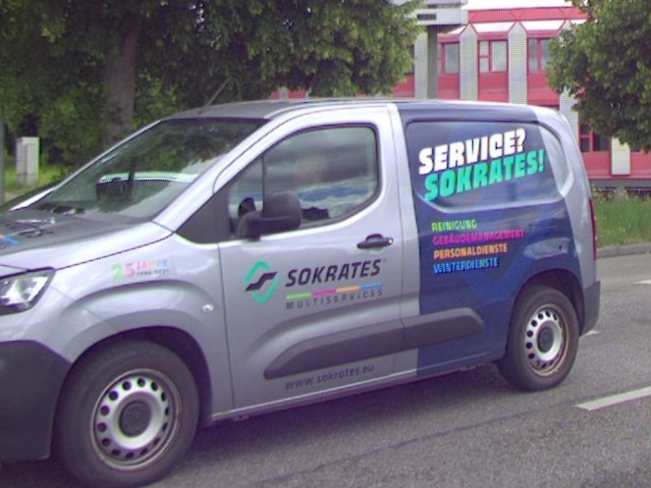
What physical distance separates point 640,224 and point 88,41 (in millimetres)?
9879

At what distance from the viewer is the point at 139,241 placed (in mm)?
4512

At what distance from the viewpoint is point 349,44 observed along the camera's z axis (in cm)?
1372

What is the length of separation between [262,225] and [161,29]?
9753 millimetres

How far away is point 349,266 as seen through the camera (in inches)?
202

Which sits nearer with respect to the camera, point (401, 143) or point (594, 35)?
point (401, 143)

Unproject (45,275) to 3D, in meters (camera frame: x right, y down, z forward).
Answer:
(-1.23, 0.12, 4.49)

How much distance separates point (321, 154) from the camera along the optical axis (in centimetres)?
563

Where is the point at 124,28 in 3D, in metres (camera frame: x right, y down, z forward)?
(-2.82, -2.92, 13.73)

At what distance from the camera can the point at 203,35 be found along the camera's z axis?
1289 centimetres

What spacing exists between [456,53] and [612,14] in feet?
80.6

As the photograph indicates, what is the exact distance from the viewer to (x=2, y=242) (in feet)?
15.2

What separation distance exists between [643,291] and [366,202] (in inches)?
226

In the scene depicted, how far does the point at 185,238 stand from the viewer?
4.66 m

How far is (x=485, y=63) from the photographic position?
153 feet

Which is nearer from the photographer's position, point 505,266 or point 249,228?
point 249,228

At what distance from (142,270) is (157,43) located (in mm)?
10956

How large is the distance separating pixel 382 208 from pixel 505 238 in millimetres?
959

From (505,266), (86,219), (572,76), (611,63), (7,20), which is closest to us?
(86,219)

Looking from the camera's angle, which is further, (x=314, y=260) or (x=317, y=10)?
(x=317, y=10)

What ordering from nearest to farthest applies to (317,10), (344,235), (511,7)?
(344,235), (317,10), (511,7)

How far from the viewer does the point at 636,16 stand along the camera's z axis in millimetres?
20085

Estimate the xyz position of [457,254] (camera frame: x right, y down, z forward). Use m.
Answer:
(0.76, 0.06, 5.60)
